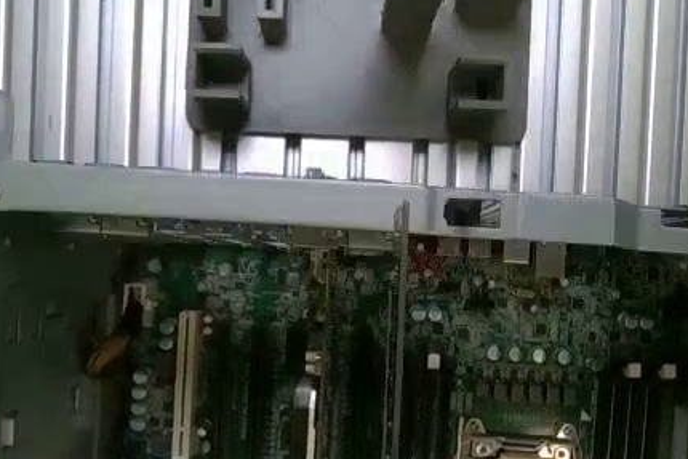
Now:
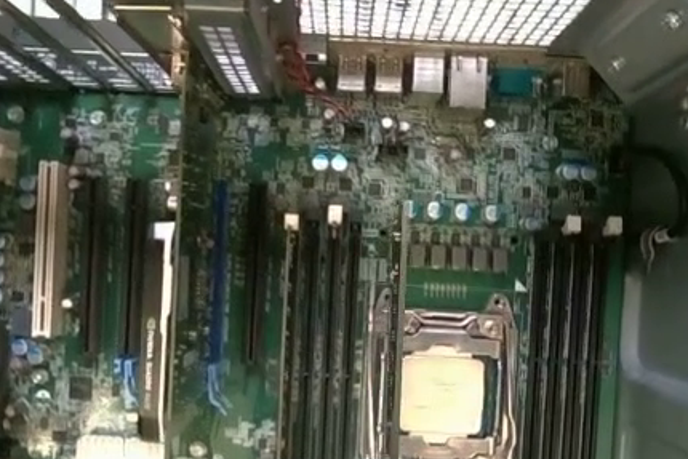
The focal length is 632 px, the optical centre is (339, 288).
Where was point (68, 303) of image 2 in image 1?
[202, 431]
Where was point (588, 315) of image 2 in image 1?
[642, 441]
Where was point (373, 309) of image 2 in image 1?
[461, 435]
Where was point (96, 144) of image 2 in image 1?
[223, 292]
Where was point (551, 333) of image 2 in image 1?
[611, 456]
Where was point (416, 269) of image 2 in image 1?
[498, 402]
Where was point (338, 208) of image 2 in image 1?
[437, 356]
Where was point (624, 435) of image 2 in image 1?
out of view
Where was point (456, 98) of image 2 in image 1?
[540, 269]
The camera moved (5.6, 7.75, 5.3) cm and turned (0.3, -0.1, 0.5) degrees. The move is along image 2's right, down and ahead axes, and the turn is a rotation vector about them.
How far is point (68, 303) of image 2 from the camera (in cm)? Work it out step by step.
In image 1: (202, 431)
Lens distortion: small
With the camera's turn undone = (202, 431) rotated by (-0.3, 0.1, -0.5) degrees = (204, 436)
Parallax in x = 204 − 68 = 136 px
Pixels from centre = 204 − 339 = -135 px
Depth = (focal length × move right − pixels from centre × move ahead) ÷ parallax = (632 × 5.6 − (-135) × 5.3) ÷ 136 = (3539.2 − (-715.5)) ÷ 136 = 4254.7 ÷ 136 = 31.3 cm
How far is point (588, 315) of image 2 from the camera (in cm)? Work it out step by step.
In image 1: (642, 441)
Lens distortion: small
With the camera's turn undone = (642, 441) rotated by (-0.3, 0.1, -0.5) degrees = (645, 442)
Parallax in y = 442 − 315 = 127 px
Pixels from centre = 442 − 288 = 154 px
Depth = (focal length × move down − pixels from centre × move ahead) ÷ parallax = (632 × 7.75 − 154 × 5.3) ÷ 127 = (4898 − 816.2) ÷ 127 = 4081.8 ÷ 127 = 32.1 cm
